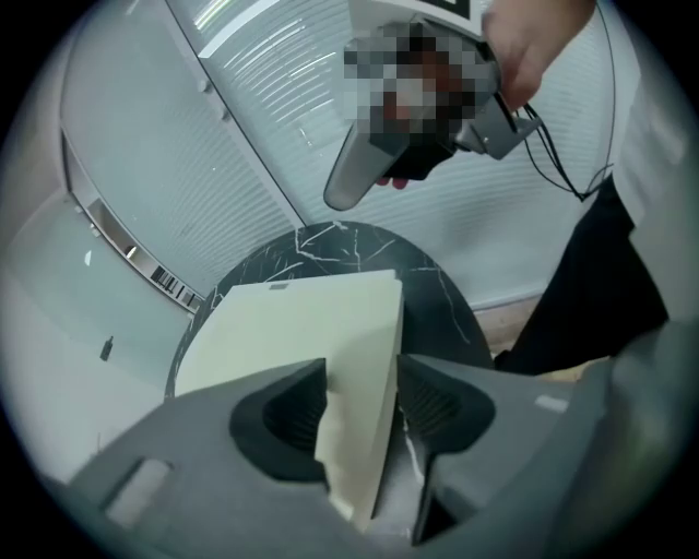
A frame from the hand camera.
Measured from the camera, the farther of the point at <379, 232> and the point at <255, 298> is the point at <379, 232>.
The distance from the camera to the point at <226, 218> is 0.494m.
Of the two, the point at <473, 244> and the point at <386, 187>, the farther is the point at <473, 244>.
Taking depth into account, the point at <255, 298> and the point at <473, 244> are 0.652m apart.
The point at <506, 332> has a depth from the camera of 0.641m.
